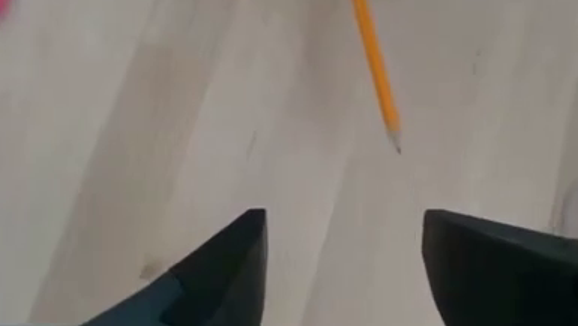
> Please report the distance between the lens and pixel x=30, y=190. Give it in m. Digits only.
0.265
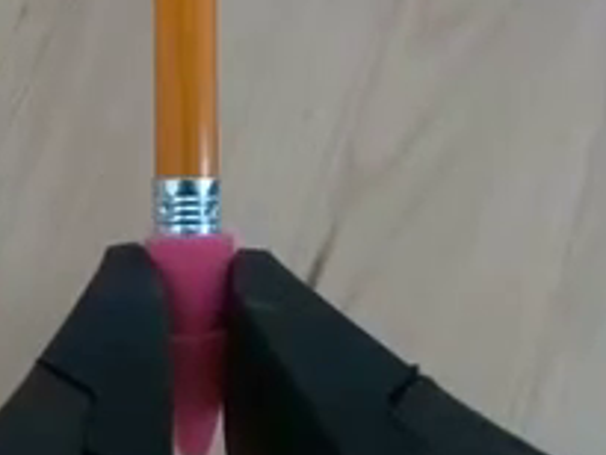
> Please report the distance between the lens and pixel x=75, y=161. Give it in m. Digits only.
0.136
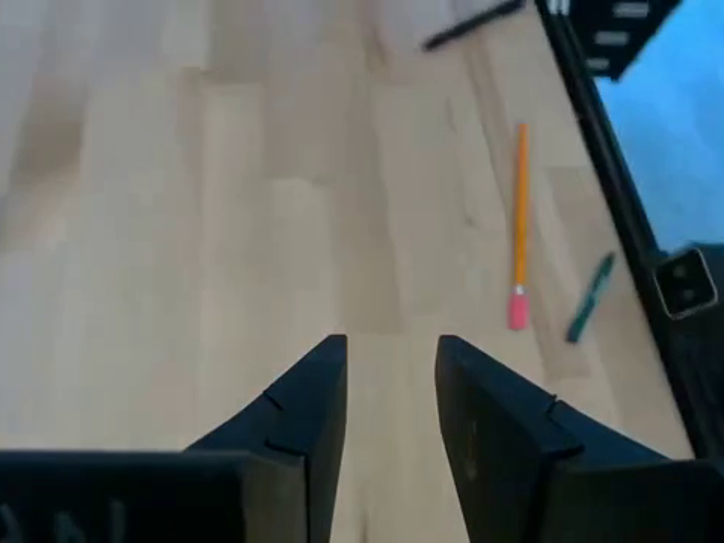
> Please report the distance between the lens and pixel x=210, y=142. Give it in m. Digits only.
0.390
